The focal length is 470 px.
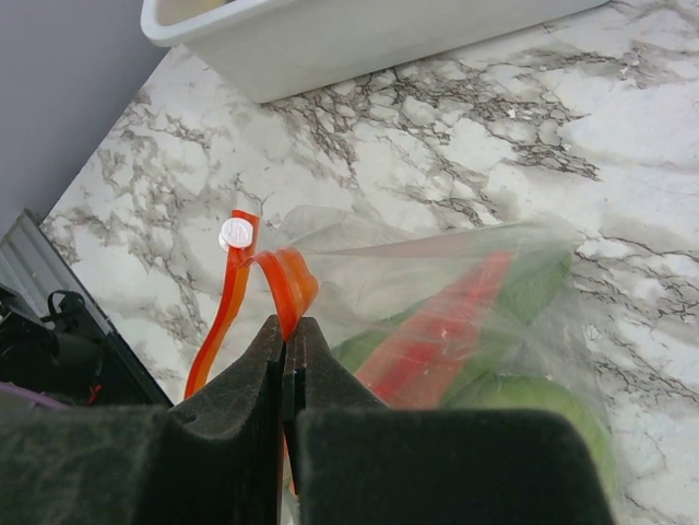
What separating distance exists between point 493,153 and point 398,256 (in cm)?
11.8

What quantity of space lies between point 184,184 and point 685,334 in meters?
0.483

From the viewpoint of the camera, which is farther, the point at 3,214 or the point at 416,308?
the point at 3,214

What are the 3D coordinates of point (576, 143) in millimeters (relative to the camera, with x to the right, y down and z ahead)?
(177, -93, 385)

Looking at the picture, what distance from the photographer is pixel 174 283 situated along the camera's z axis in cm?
49.6

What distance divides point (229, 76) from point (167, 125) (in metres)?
0.162

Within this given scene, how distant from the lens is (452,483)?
1.23 inches

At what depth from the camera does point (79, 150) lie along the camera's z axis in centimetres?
64.8

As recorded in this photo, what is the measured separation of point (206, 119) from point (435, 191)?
30.2 cm

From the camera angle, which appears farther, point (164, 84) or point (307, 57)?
point (164, 84)

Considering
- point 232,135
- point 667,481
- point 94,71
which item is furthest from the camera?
point 94,71

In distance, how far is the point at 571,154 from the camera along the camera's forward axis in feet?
1.260

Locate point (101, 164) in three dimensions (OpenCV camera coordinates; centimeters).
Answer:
(-33.3, -13.1, 60.9)

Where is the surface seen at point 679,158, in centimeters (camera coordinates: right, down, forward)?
(23.6, -7.5, 35.5)

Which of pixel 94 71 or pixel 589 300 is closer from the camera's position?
pixel 589 300

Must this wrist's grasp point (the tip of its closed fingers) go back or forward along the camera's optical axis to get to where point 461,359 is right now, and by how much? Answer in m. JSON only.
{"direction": "forward", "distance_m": 0.181}

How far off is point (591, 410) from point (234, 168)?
399 millimetres

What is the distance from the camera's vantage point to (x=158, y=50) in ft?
2.147

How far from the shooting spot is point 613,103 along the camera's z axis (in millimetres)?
385

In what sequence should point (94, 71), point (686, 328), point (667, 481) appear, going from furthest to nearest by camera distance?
1. point (94, 71)
2. point (686, 328)
3. point (667, 481)

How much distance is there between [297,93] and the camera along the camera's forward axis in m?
0.503

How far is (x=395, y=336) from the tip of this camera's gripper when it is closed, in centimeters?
19.5

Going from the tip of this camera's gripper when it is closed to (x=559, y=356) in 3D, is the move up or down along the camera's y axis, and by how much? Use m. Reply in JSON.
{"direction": "down", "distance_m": 0.045}

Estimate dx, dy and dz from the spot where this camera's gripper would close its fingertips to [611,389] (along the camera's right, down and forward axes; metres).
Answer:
(0.191, 0.065, 0.177)

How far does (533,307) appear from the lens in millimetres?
344

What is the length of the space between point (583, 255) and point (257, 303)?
280 millimetres

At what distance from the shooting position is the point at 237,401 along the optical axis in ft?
0.258
